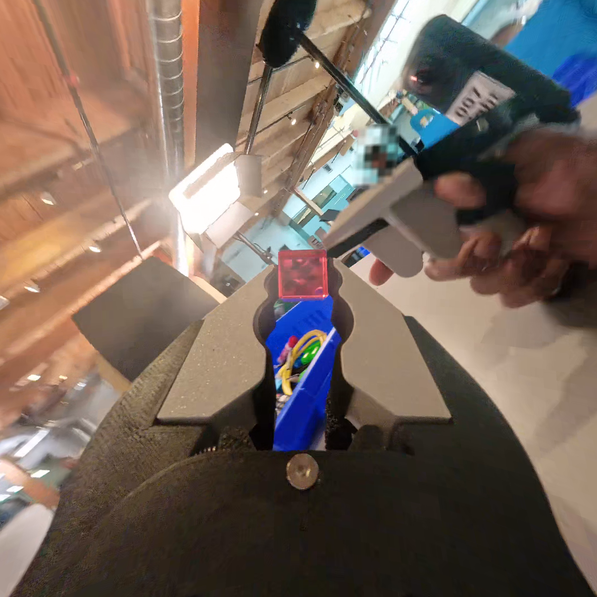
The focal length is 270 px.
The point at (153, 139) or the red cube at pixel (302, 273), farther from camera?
Measured from the camera, the farther of the point at (153, 139) and the red cube at pixel (302, 273) is the point at (153, 139).
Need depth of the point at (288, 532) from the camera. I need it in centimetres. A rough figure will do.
The distance from the camera to the point at (288, 532) is 4 centimetres.
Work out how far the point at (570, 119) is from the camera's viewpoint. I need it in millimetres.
The depth of the point at (570, 119) is 162 millimetres.
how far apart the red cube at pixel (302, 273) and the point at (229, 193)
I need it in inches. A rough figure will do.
The red cube at pixel (302, 273) and the point at (229, 193) are 32 inches apart.
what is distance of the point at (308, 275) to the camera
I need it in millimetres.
The distance from the camera to the point at (308, 275) is 130 millimetres.
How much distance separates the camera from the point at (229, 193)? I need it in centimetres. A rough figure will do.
The camera is separated from the point at (229, 193) by 85 centimetres.
